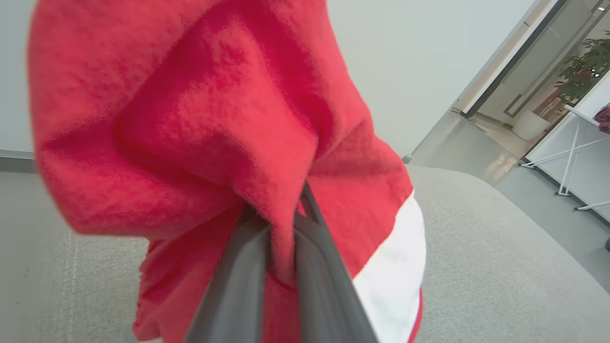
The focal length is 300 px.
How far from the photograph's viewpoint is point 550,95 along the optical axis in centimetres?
388.5

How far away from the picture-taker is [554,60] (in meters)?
3.77

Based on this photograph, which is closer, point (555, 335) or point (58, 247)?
point (58, 247)

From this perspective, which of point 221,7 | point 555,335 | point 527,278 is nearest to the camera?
point 221,7

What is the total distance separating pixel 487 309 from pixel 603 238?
10.301 feet

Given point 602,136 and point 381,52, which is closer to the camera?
point 381,52

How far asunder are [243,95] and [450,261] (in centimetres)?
48.6

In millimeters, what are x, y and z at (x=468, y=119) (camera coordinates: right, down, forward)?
(2083, -677, 4066)

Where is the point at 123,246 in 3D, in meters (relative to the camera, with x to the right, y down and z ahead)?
(-0.167, 0.070, 0.265)

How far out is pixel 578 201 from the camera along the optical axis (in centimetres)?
306.0

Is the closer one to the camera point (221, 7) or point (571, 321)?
point (221, 7)

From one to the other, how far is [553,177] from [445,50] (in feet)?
10.21

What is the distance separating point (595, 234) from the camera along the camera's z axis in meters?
2.65

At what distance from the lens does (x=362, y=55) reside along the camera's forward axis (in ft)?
2.65

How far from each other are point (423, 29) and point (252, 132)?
91.0 centimetres

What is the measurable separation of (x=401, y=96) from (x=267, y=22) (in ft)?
3.23

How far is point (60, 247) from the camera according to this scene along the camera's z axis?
265 mm

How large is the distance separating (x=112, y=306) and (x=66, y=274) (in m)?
0.06

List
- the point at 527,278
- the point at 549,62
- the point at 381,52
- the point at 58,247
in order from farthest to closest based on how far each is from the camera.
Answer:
the point at 549,62, the point at 381,52, the point at 527,278, the point at 58,247

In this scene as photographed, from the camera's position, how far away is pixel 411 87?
984mm

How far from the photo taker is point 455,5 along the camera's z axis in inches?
32.56

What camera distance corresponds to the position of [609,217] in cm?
290.3

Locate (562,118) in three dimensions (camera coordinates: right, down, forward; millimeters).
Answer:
(2542, -530, 3185)
